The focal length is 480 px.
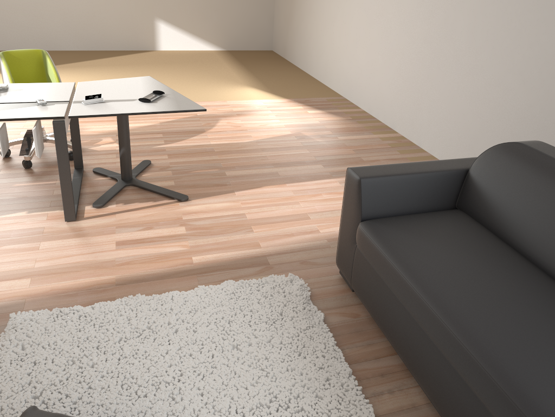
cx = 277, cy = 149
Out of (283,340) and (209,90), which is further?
(209,90)

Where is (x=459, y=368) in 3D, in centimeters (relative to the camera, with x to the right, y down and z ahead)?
(61, 74, 161)

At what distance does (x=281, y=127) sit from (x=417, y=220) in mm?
2735

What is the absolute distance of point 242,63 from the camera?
25.3 ft

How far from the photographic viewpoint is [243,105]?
5532mm

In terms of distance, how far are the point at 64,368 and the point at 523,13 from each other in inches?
135

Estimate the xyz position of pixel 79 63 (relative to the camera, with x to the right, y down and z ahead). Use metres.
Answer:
(-2.94, -1.28, 7.09)

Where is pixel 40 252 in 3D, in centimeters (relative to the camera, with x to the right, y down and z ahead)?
(-134, 58, 269)

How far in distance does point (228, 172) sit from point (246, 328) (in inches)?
69.7

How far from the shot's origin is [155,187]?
346cm

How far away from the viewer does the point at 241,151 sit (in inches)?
167

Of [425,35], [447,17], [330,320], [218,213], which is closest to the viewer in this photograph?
[330,320]

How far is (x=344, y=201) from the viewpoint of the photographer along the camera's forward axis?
8.07ft

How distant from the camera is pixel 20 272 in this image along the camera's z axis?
252 cm

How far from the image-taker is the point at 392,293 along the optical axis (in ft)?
6.75

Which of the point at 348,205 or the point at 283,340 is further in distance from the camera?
the point at 348,205

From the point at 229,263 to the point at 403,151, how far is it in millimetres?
2369

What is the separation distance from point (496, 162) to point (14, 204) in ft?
9.68

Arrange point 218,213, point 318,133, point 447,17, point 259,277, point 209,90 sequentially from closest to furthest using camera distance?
point 259,277
point 218,213
point 447,17
point 318,133
point 209,90

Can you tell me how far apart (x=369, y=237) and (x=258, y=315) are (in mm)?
643

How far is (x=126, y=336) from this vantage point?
2.10 meters

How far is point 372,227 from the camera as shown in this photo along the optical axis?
2224mm

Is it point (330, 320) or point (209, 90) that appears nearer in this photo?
point (330, 320)
